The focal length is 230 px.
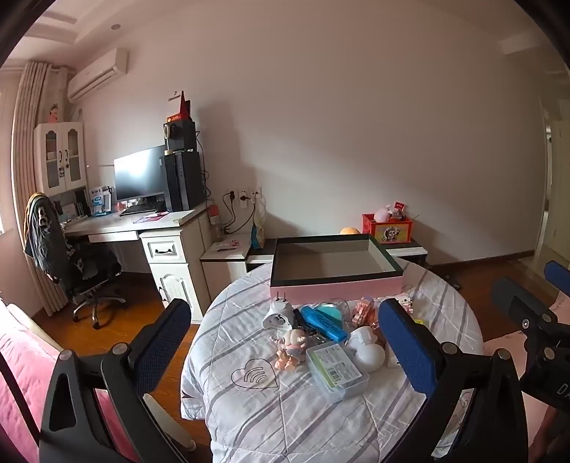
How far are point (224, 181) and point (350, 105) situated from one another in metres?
1.04

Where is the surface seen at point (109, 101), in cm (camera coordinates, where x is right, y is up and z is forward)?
(-159.6, 120.7, 133.8)

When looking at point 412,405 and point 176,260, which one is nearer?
point 412,405

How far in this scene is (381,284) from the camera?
0.42 metres

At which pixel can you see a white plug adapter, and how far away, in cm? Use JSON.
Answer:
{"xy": [276, 315], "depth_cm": 37.0}

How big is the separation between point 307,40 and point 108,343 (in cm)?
254.0

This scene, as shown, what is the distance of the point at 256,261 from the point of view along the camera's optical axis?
1.32 meters

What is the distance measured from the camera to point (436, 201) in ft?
4.93

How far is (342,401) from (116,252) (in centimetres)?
238.7

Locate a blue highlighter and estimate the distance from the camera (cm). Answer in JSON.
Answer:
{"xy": [324, 323], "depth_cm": 32.4}

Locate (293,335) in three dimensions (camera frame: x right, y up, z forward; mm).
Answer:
(13, -154, 313)

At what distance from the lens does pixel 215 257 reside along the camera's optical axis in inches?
52.00

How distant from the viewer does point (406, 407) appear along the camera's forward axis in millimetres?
187

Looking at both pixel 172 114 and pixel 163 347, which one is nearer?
pixel 163 347

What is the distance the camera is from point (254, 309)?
423 millimetres

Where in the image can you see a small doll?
[290, 347]

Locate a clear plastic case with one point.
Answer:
(337, 371)

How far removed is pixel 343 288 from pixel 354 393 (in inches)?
8.72

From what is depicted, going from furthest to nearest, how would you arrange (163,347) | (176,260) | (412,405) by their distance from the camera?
(176,260) → (412,405) → (163,347)

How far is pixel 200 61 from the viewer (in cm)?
126.7

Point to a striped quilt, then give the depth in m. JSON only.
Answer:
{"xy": [273, 414], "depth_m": 0.209}

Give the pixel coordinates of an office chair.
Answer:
[67, 257]

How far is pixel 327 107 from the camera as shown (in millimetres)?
1361
